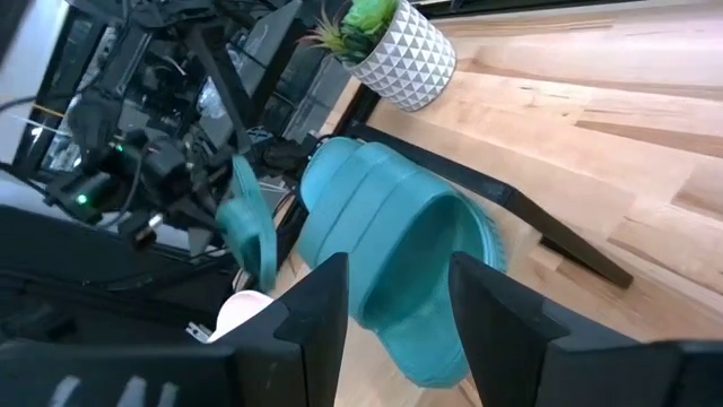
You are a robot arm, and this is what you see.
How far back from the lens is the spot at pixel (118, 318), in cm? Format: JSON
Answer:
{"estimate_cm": 65.7}
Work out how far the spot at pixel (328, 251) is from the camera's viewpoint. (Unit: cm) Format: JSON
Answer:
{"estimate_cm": 22.8}
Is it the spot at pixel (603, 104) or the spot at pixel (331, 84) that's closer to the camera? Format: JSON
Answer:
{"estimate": "spot at pixel (603, 104)"}
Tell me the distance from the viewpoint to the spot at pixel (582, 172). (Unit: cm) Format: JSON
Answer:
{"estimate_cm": 34.8}
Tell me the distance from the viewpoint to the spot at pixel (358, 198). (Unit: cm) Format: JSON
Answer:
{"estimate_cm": 22.6}
